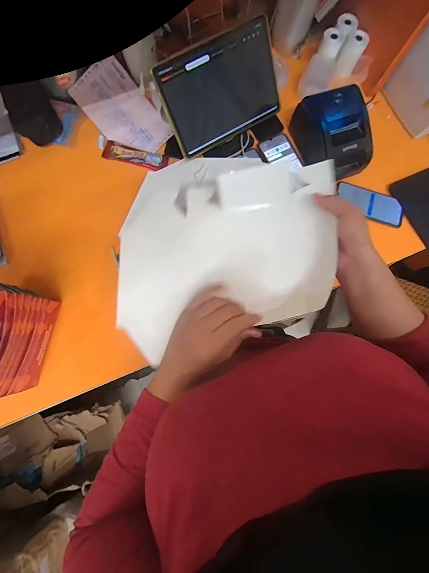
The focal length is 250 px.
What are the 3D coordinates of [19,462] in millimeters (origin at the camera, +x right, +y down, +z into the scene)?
(-737, 664, 940)

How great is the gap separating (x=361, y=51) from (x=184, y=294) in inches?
29.67

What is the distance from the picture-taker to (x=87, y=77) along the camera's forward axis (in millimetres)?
593

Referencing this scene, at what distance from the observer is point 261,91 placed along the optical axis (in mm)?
548

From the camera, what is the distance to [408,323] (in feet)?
1.066

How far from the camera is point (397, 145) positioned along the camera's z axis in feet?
2.184

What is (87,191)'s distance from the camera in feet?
2.231

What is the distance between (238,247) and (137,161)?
0.386 m

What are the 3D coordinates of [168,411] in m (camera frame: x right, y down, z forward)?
(-0.048, 0.129, 0.258)

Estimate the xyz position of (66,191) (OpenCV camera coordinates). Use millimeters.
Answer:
(-386, -247, 649)

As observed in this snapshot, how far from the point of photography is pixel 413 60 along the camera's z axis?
0.567 m

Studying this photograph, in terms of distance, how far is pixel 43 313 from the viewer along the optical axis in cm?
47.8

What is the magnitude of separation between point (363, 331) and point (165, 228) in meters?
0.340

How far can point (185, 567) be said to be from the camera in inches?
6.57

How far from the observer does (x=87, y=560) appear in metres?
0.261

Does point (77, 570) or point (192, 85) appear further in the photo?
point (192, 85)

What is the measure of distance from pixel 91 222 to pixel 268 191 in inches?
21.91

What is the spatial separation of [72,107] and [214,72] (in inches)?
14.14

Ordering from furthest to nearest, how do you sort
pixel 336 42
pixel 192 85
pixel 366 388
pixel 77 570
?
pixel 336 42, pixel 192 85, pixel 77 570, pixel 366 388

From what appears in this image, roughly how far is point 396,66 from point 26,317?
969 millimetres

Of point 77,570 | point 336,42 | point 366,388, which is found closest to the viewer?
point 366,388

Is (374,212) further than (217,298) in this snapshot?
Yes

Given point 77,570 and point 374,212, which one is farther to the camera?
point 374,212
